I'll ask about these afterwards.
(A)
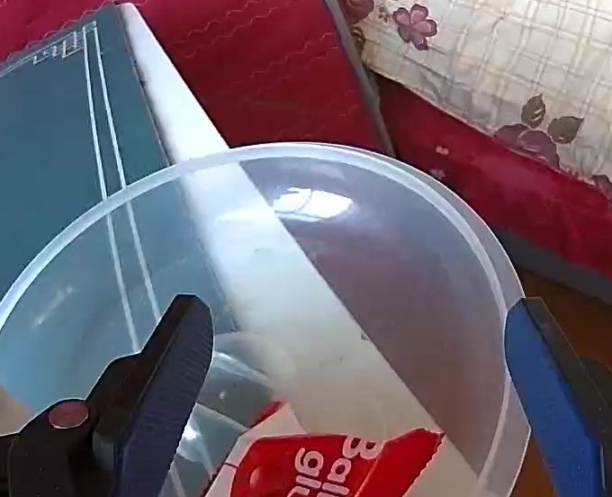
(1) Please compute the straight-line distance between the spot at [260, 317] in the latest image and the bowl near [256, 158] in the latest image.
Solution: Around 7.2 centimeters, point to point.
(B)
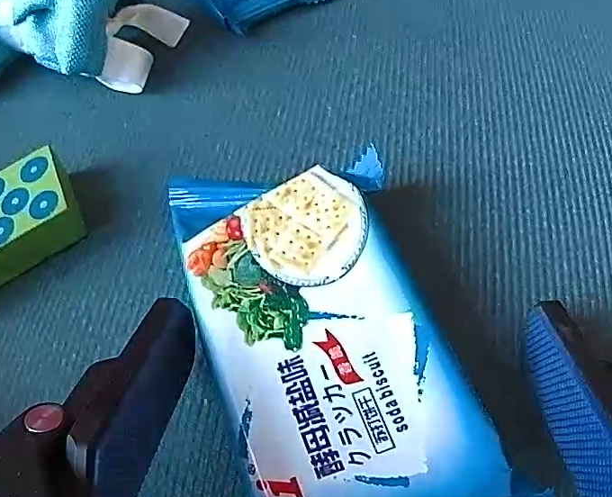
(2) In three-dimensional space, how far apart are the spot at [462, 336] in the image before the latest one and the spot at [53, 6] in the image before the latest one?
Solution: About 72.4 centimeters apart.
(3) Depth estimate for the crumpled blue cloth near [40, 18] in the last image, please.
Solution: Looks like 16.7 centimeters.
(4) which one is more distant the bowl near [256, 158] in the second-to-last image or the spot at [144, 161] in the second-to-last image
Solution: The more distant is the spot at [144, 161] in the second-to-last image.
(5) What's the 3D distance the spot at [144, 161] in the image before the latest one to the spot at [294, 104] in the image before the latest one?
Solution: It comes to 53.3 centimeters.
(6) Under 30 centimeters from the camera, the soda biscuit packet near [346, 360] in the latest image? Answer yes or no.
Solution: Yes.
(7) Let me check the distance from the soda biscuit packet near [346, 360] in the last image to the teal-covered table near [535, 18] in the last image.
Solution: Somewhere around 15.2 centimeters.
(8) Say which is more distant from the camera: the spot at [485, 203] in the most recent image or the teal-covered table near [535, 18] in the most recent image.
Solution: My answer is the teal-covered table near [535, 18] in the most recent image.
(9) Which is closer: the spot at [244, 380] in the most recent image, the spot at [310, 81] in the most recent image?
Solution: The spot at [244, 380] in the most recent image is in front.
